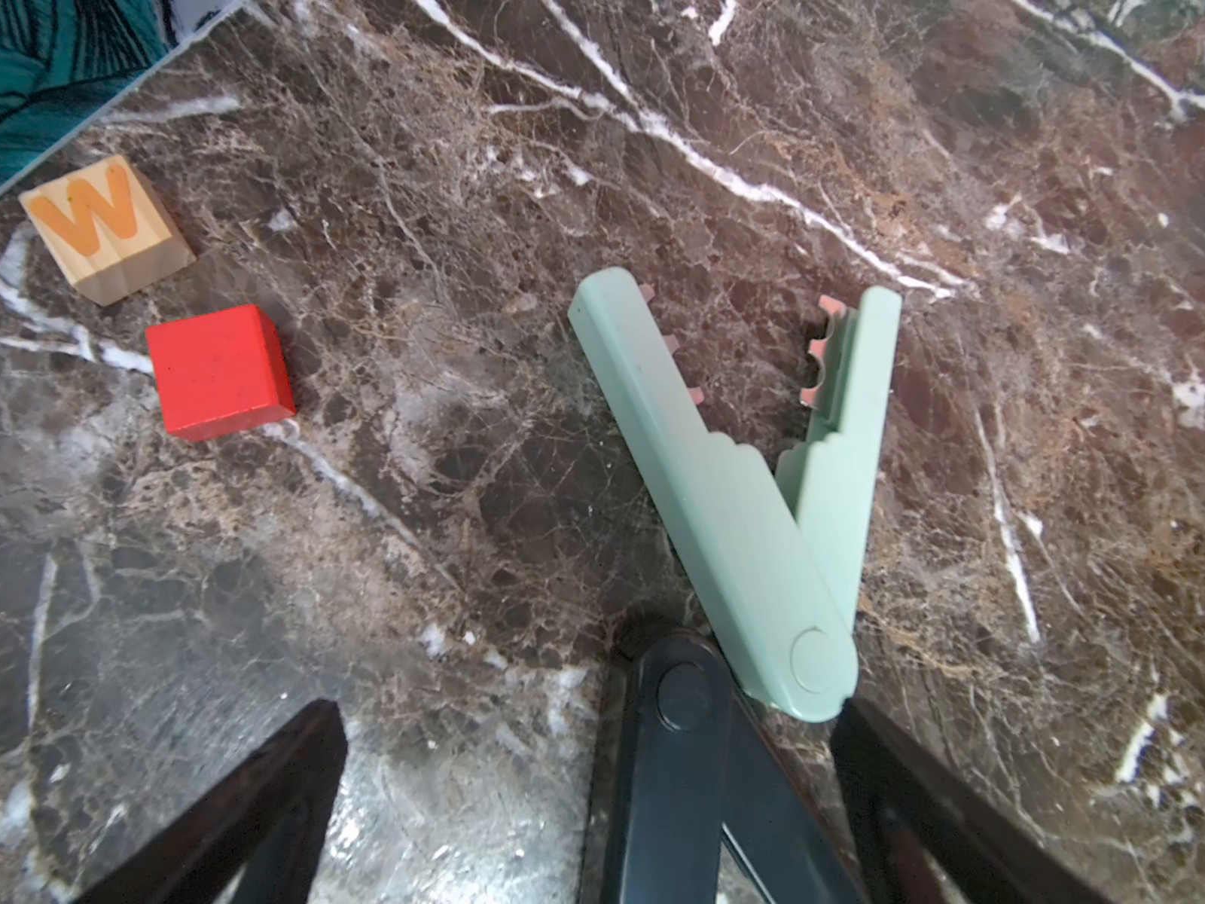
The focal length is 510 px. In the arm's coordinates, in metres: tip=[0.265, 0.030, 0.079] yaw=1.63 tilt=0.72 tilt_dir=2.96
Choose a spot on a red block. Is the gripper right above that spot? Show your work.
Red block: at (218, 371)
Going straight down, the gripper lands at: (540, 659)
Error right in the image ≈ -0.096 m
Error up in the image ≈ 0.078 m
Image right, in the arm's axes = (cos(yaw), sin(yaw)) = (cos(1.63), sin(1.63)) = (-0.059, 0.998)
Image up, in the arm's axes = (-sin(yaw), cos(yaw)) = (-0.998, -0.059)
Move = error right × image right + error up × image up = -0.096 × (-0.059, 0.998) + 0.078 × (-0.998, -0.059) = (-0.072, -0.100) m
Target = tip + move = (0.265, 0.030) + (-0.072, -0.100) = (0.193, -0.070) m
Distance to move = √((-0.072)² + (-0.100)²) = 0.123 m
Lined up (within 0.02 m)? 0.123 ≥ 0.02, so no
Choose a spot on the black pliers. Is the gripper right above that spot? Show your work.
Black pliers: at (681, 768)
Going straight down, the gripper lands at: (540, 659)
Error right in the image ≈ 0.035 m
Error up in the image ≈ -0.022 m
Image right, in the arm's axes = (cos(yaw), sin(yaw)) = (cos(1.63), sin(1.63)) = (-0.059, 0.998)
Image up, in the arm's axes = (-sin(yaw), cos(yaw)) = (-0.998, -0.059)
Move = error right × image right + error up × image up = 0.035 × (-0.059, 0.998) + (-0.022) × (-0.998, -0.059) = (0.020, 0.036) m
Target = tip + move = (0.265, 0.030) + (0.020, 0.036) = (0.285, 0.066) m
Distance to move = √(0.020² + 0.036²) = 0.041 m
Lined up (within 0.02 m)? 0.041 ≥ 0.02, so no
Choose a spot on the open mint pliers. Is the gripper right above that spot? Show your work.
Open mint pliers: at (728, 502)
Going straight down, the gripper lands at: (540, 659)
Error right in the image ≈ 0.053 m
Error up in the image ≈ 0.045 m
Image right, in the arm's axes = (cos(yaw), sin(yaw)) = (cos(1.63), sin(1.63)) = (-0.059, 0.998)
Image up, in the arm's axes = (-sin(yaw), cos(yaw)) = (-0.998, -0.059)
Move = error right × image right + error up × image up = 0.053 × (-0.059, 0.998) + 0.045 × (-0.998, -0.059) = (-0.048, 0.050) m
Target = tip + move = (0.265, 0.030) + (-0.048, 0.050) = (0.217, 0.080) m
Distance to move = √((-0.048)² + 0.050²) = 0.069 m
Lined up (within 0.02 m)? 0.069 ≥ 0.02, so no
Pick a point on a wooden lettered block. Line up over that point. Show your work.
Wooden lettered block: at (102, 228)
Going straight down, the gripper lands at: (540, 659)
Error right in the image ≈ -0.131 m
Error up in the image ≈ 0.116 m
Image right, in the arm's axes = (cos(yaw), sin(yaw)) = (cos(1.63), sin(1.63)) = (-0.059, 0.998)
Image up, in the arm's axes = (-sin(yaw), cos(yaw)) = (-0.998, -0.059)
Move = error right × image right + error up × image up = -0.131 × (-0.059, 0.998) + 0.116 × (-0.998, -0.059) = (-0.108, -0.138) m
Target = tip + move = (0.265, 0.030) + (-0.108, -0.138) = (0.157, -0.108) m
Distance to move = √((-0.108)² + (-0.138)²) = 0.175 m
Lined up before the move (within 0.02 m)? 0.175 ≥ 0.02, so no
